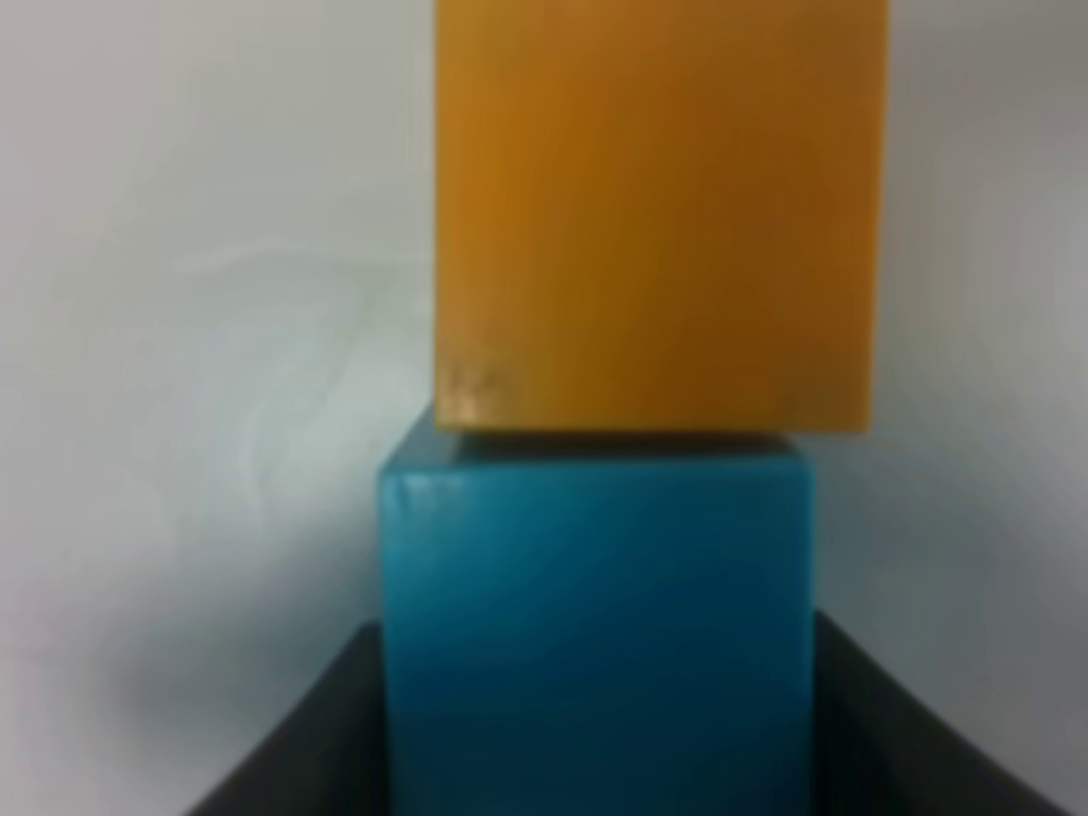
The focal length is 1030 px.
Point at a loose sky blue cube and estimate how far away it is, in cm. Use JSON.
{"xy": [595, 629], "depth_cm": 9.9}
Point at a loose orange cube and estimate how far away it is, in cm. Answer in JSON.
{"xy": [658, 203], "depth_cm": 9.2}
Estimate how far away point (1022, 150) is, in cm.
11.9
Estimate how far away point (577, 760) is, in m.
0.10
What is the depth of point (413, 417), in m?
0.12
